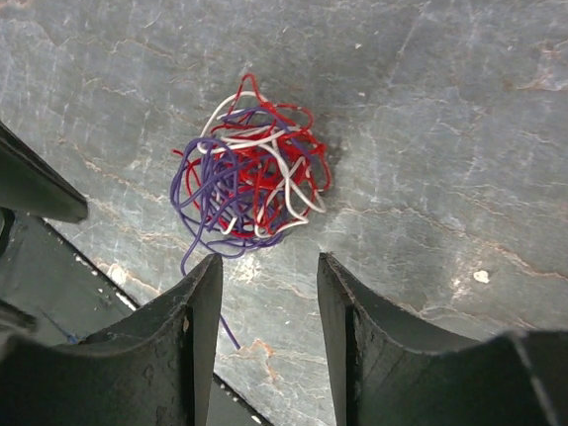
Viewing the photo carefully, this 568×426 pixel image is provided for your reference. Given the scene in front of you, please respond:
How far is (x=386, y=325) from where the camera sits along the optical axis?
0.269 ft

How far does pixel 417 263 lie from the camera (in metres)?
0.20

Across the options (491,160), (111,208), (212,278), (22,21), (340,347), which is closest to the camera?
(340,347)

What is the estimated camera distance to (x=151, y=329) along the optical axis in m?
0.08

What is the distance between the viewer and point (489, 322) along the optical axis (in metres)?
0.19

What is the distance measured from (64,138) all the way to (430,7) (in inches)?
10.30

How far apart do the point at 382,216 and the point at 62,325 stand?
259 mm

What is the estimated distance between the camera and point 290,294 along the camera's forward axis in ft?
0.76

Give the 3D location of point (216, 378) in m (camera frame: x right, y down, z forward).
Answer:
(-0.045, 0.110, 0.254)

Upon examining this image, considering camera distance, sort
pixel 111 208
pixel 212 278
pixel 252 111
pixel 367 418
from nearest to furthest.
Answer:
pixel 367 418, pixel 212 278, pixel 252 111, pixel 111 208

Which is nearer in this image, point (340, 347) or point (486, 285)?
point (340, 347)

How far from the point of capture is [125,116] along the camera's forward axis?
0.875 feet

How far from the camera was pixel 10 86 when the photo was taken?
0.31m

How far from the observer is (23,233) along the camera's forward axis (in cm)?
31.0

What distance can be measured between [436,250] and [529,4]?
0.12 m

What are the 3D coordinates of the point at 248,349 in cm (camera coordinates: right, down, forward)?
(-2.2, 8.7, 24.4)

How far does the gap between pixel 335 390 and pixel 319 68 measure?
169 millimetres

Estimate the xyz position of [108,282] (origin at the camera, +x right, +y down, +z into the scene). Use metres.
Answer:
(-0.130, 0.051, 0.282)

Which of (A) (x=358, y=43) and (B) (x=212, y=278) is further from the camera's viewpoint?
(A) (x=358, y=43)

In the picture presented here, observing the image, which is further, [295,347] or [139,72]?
[139,72]

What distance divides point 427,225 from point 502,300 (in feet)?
0.17

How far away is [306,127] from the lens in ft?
0.67

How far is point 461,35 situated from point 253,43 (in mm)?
112
